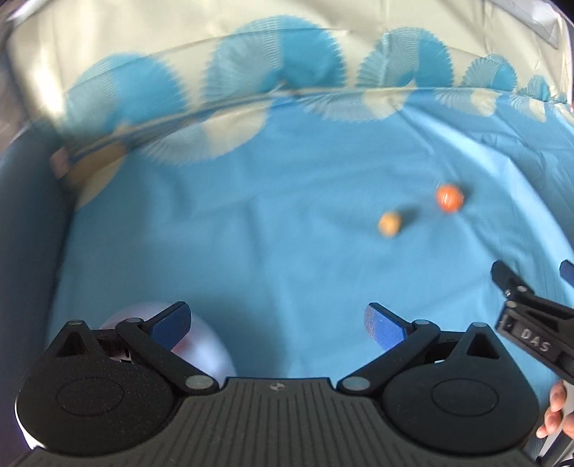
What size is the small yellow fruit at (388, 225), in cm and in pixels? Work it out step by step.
Actual span ≈ 3.0 cm
Opposite edges: (386, 236), (392, 211)
Span in the image = √((392 - 386)² + (236 - 211)²) = 26 px
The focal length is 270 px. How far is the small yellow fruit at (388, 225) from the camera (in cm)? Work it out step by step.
Depth = focal length · actual span / span in the image = 270 · 3.0 / 26 = 31.2 cm
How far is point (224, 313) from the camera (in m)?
0.278
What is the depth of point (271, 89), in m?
0.427
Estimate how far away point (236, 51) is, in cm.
36.7
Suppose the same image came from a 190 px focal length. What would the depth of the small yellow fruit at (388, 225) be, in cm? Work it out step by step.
Depth = focal length · actual span / span in the image = 190 · 3.0 / 26 = 21.9 cm
